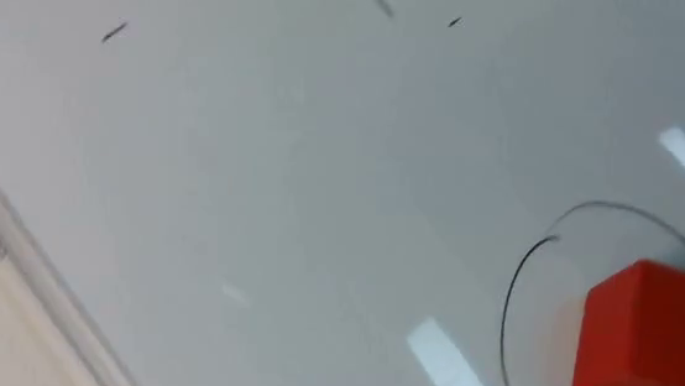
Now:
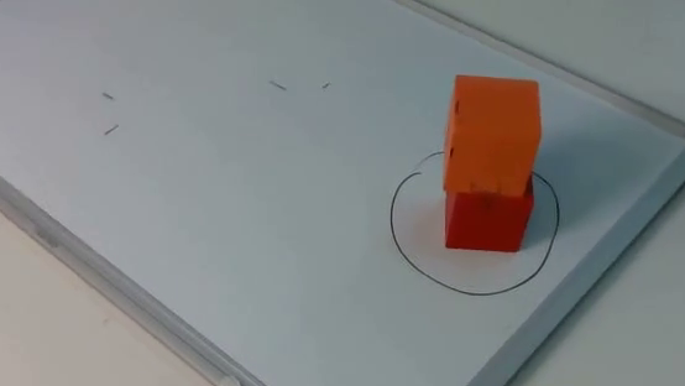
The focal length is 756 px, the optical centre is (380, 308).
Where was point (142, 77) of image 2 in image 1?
out of view
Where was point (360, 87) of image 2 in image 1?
[501, 49]
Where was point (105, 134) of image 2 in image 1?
[103, 42]
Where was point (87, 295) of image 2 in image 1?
[42, 348]
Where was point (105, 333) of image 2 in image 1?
out of view
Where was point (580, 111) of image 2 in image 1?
out of view
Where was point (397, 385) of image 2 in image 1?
out of view
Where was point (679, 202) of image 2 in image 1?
out of view
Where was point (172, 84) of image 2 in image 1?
out of view
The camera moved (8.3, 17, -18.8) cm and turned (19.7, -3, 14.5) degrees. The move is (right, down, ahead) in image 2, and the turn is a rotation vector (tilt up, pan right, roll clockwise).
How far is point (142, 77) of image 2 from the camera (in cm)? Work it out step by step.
Same point in image 1: out of view, so can't triangulate
Depth by eye ≈ 62.2 cm
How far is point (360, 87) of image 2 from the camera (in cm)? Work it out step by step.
Same point in image 1: (501, 49)
Lens distortion: small
Corrected for the turn = (501, 49) rotated by (-19.7, 3, -14.5) degrees = (500, 290)
Shift in y = 290 - 87 = 203 px
Pixels from centre = 290 - 308 = -18 px
Depth = (focal length × move down - pixels from centre × move ahead) / shift = (756 × 17 - (-18) × (-18.8)) / 203 = (12852 - 338.4) / 203 = 12513.6 / 203 = 61.6 cm
